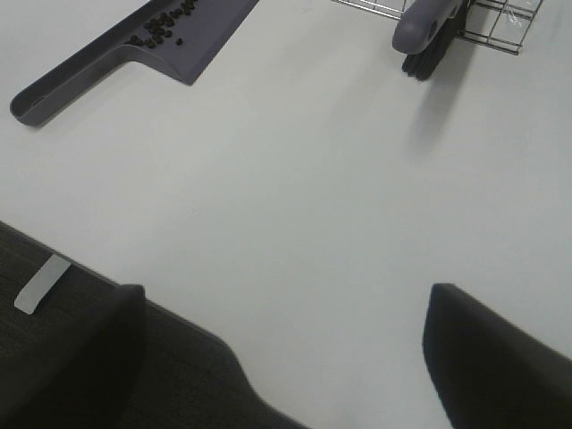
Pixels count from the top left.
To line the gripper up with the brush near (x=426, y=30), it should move 116 millimeters right and 69 millimeters up.
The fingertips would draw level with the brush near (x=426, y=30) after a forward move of 273 millimeters.
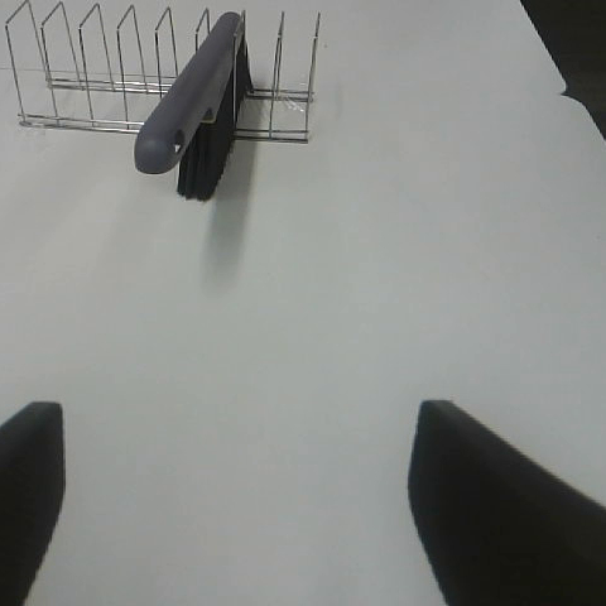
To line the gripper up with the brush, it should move 24 millimeters left and 30 millimeters up.
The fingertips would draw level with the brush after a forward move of 375 millimeters.
